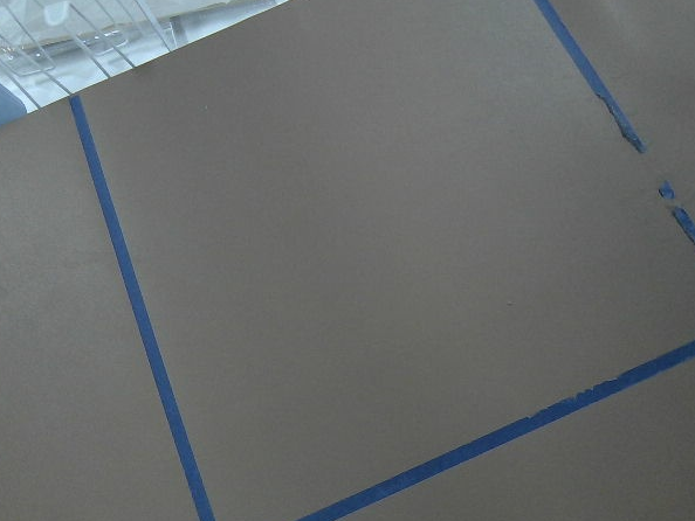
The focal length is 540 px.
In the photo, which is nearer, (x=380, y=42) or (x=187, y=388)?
(x=187, y=388)

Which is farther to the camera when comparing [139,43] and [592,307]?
[139,43]

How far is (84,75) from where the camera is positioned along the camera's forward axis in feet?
1.750

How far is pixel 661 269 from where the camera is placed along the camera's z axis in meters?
0.394

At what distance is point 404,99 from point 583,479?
0.315 metres

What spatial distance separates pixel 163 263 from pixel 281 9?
0.248 metres

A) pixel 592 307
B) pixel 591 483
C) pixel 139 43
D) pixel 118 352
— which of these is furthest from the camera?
pixel 139 43

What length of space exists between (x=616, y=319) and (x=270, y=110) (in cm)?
31.8

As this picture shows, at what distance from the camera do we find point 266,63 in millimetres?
473

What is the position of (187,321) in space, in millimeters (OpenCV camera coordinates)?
(-124, 48, 424)

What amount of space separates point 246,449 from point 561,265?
0.878ft

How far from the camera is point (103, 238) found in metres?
0.449

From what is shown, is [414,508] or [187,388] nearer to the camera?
[414,508]

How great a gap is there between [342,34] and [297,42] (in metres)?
0.039

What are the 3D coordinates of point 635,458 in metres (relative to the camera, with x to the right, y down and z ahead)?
(0.196, 0.135, 0.365)

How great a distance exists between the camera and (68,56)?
549 millimetres

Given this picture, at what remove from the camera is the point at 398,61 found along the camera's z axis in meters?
0.460

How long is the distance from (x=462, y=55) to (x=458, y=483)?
0.337 metres

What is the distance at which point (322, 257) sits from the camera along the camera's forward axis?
425 millimetres

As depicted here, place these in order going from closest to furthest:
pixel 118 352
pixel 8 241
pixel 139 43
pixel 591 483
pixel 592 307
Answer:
1. pixel 591 483
2. pixel 592 307
3. pixel 118 352
4. pixel 8 241
5. pixel 139 43

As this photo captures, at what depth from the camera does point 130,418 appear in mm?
410

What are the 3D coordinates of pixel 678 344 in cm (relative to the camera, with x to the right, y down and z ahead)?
(23.4, 5.9, 38.0)

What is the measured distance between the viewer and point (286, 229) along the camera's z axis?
0.434 metres
